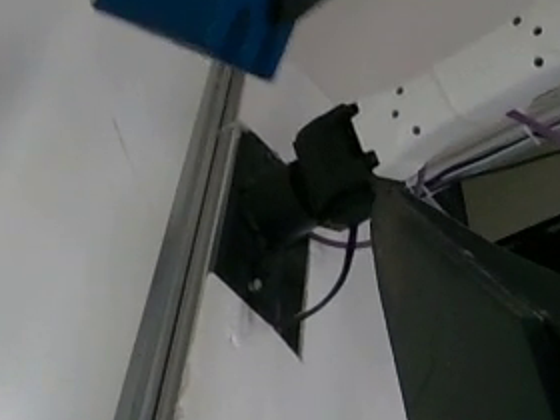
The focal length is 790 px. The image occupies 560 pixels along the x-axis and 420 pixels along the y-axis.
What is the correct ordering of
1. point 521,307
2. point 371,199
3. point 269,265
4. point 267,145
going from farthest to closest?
point 267,145
point 269,265
point 371,199
point 521,307

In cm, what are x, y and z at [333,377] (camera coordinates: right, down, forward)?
(4.5, 14.7, 73.7)

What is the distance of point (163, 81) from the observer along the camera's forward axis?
2.370 ft

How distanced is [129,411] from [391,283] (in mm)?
416

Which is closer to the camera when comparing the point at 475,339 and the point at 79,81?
the point at 475,339

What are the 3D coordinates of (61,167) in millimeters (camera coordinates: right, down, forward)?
(-160, -31, 563)

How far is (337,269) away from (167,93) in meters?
0.258

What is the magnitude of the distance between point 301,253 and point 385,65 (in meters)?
0.295

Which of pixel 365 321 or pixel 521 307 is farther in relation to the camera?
pixel 365 321

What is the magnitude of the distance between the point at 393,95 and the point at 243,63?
44.1cm

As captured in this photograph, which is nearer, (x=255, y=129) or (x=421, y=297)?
(x=421, y=297)

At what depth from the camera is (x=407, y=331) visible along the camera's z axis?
0.437 ft

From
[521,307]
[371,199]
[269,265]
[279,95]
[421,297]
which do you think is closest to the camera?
[521,307]

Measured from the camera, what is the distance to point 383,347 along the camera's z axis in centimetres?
84.1

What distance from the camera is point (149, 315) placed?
577mm

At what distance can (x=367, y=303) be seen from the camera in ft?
2.799

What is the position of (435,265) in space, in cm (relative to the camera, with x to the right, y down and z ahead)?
(2.2, 0.8, 11.8)

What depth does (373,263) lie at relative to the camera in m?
0.904

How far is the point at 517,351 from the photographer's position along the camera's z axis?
9.0cm

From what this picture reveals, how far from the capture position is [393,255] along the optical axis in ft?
0.460

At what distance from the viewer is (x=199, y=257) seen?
0.640m

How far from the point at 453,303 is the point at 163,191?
556mm
